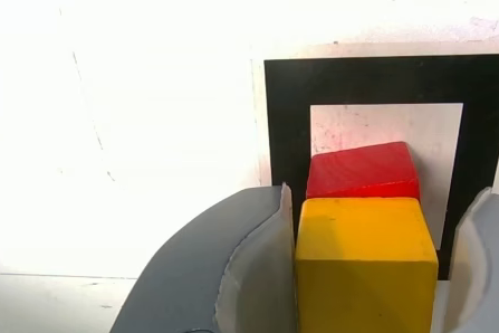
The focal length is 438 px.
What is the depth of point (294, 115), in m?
0.18
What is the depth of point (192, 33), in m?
0.17
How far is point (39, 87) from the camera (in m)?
0.19
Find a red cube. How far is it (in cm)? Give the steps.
Location: (361, 171)
Opposite edges: (309, 169), (416, 170)
Apparent size = sqrt((416 - 309)^2 + (170 - 169)^2) = 107 px
True size ≈ 4.1 cm
Depth = focal length * true size / apparent size = 438 * 4.1 / 107 = 16.8 cm
